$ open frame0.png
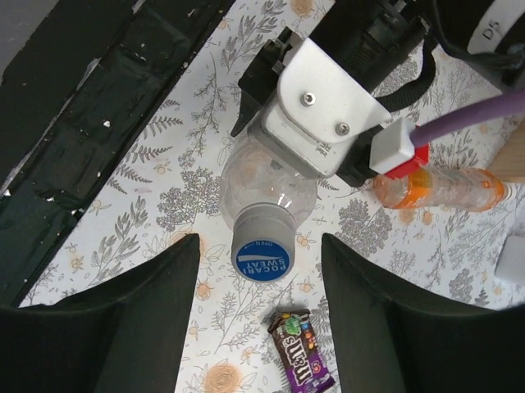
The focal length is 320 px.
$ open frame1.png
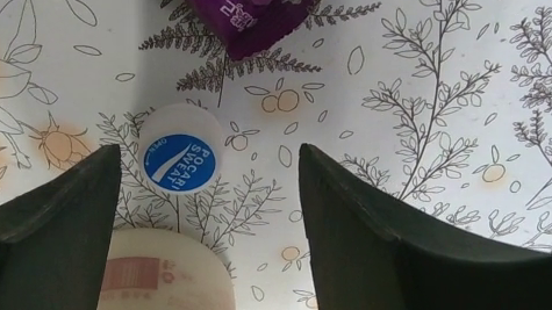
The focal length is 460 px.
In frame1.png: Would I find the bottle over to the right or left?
left

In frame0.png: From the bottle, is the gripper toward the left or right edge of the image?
left

